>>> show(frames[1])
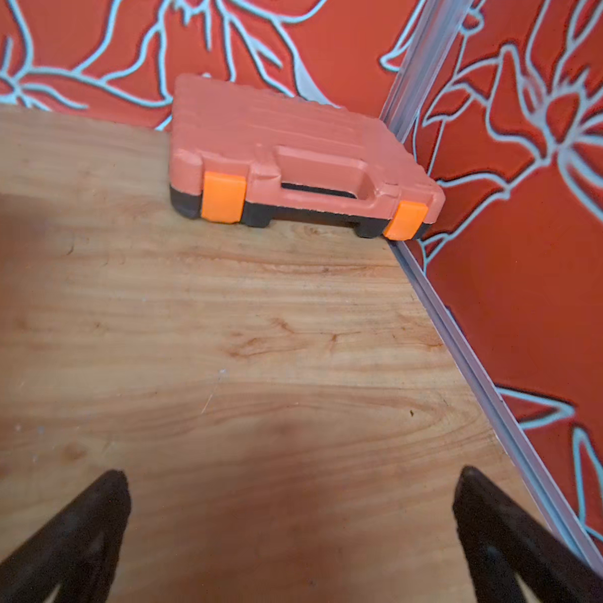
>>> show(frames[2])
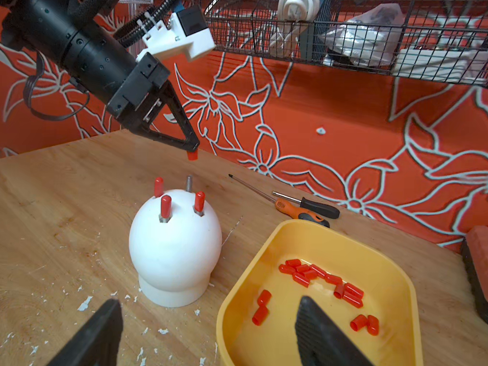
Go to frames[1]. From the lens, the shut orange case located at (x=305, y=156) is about 13.0 inches away.
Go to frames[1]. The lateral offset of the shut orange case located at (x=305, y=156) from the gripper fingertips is 0.4 inches right.
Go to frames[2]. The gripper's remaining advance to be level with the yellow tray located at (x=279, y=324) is 5.0 inches.
